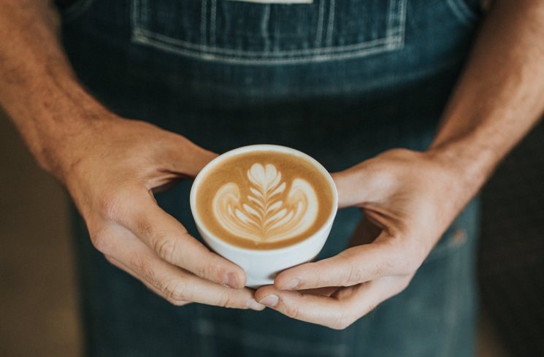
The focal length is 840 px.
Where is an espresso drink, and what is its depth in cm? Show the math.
Pixel: (264, 200)
Opposite edges: (196, 203), (333, 197)
Apparent span = √((333 − 196)² + (203 − 197)²) = 137 px
Real span ≈ 9.1 cm
Depth = focal length × real span ÷ apparent span = 840 × 9.1 ÷ 137 = 55.8 cm
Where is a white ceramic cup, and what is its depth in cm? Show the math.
Pixel: (269, 257)
Opposite edges: (220, 155), (289, 267)
Apparent span = √((289 − 220)² + (267 − 155)²) = 132 px
Real span ≈ 8.2 cm
Depth = focal length × real span ÷ apparent span = 840 × 8.2 ÷ 132 = 52.2 cm
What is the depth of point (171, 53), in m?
0.665
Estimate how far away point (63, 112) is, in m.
0.605
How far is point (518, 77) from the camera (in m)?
0.638
